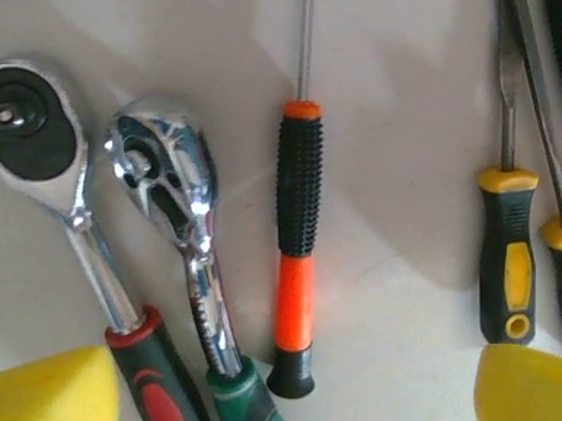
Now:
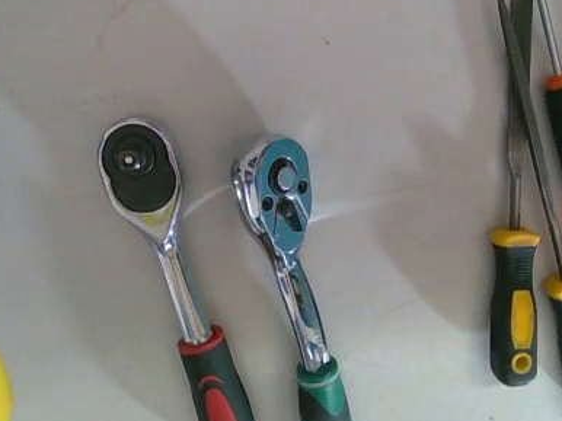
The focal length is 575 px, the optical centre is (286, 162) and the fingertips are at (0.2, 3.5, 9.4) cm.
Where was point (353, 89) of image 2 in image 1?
[299, 4]
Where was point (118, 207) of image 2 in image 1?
[6, 175]
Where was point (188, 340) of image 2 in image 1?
[116, 329]
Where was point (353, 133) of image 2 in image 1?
[302, 61]
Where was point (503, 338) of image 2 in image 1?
[495, 300]
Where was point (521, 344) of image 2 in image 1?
[517, 305]
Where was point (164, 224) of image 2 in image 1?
[69, 193]
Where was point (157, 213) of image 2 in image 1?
[58, 180]
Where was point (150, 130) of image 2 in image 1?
[34, 74]
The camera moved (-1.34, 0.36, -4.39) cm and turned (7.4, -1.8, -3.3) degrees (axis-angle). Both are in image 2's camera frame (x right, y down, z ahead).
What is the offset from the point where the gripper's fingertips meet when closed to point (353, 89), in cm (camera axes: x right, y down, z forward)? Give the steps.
In image 1: (299, 4)
Lens distortion: small
Without the rotation = (299, 4) rotated by (-7.4, 1.8, 3.3) degrees = (323, 83)
Shift in x = 323 - 353 = -30 px
Pixels from centre = 323 - 286 = 37 px
Depth = (focal length × move right - pixels from centre × move ahead) / shift = (575 × (-1.34) - 37 × (-4.39)) / (-30) = (-770.5 - (-162.43)) / (-30) = -608.07 / (-30) = 20.3 cm
Right of the camera = (x - centre x) × depth / focal length = (353 - 286) × 20.3 / 575 = 2.4 cm
Down from the camera = (y - centre y) × depth / focal length = (89 - 162) × 20.3 / 575 = -2.6 cm
Offset = (right, down, depth) - fingertips = (2.4, -2.6, 20.3) - (0.2, 3.5, 9.4) = (2.2, -6.1, 10.9) cm
Would closing now pinch that exact spot? no
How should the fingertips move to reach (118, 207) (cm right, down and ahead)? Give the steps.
In image 1: (6, 175)
Lens distortion: small
Without the rotation = (6, 175) rotated by (-7.4, 1.8, 3.3) degrees = (23, 234)
Shift in x = 23 - 118 = -95 px
Pixels from centre = 23 - 286 = -263 px
Depth = (focal length × move right - pixels from centre × move ahead) / shift = (575 × (-1.34) - (-263) × (-4.39)) / (-95) = (-770.5 - 1154.57) / (-95) = -1925.07 / (-95) = 20.3 cm
Right of the camera = (x - centre x) × depth / focal length = (118 - 286) × 20.3 / 575 = -5.9 cm
Down from the camera = (y - centre y) × depth / focal length = (207 - 162) × 20.3 / 575 = 1.6 cm
Offset = (right, down, depth) - fingertips = (-5.9, 1.6, 20.3) - (0.2, 3.5, 9.4) = (-6.1, -1.9, 10.9) cm
Would closing now pinch that exact spot? no
